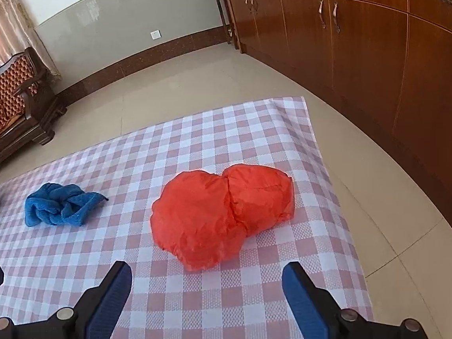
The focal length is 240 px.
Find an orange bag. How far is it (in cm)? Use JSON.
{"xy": [204, 215], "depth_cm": 15.0}
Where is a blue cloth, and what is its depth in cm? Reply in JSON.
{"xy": [55, 204], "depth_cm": 23.9}
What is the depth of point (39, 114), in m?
1.599
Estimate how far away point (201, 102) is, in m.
1.318
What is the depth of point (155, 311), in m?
0.165
